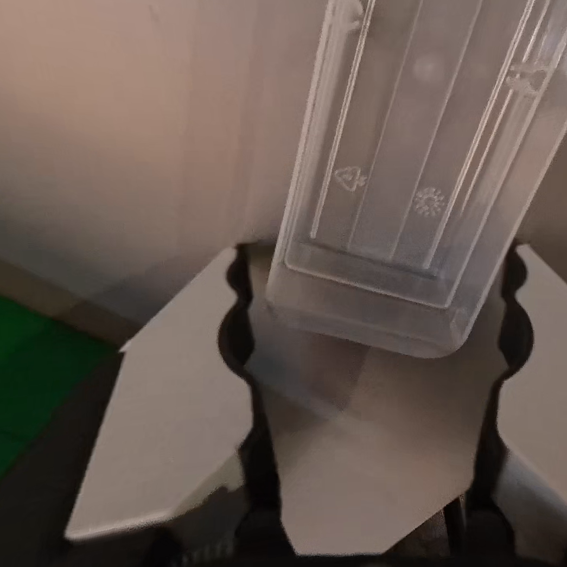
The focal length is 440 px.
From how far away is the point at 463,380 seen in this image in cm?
16.7

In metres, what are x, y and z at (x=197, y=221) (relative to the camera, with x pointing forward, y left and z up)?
(0.156, 0.026, 0.020)

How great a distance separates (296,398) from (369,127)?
0.373 ft

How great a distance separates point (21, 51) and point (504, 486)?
0.16m

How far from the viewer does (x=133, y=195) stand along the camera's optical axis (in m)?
0.16

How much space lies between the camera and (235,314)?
0.10 m

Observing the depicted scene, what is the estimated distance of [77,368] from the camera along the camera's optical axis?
16.5 cm

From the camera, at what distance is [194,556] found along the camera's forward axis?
6.9 centimetres

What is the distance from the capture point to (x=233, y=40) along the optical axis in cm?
12.7

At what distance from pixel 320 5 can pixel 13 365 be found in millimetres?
138

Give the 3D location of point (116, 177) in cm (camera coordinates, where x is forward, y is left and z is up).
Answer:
(15.4, 5.0, 3.3)

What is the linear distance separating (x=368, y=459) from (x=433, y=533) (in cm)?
108.9

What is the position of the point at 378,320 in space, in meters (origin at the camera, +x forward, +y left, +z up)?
(0.137, -0.031, -0.012)

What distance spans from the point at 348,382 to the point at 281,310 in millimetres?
58

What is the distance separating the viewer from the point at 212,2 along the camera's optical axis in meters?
0.12

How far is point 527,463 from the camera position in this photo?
5.9cm

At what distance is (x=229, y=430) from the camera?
75mm
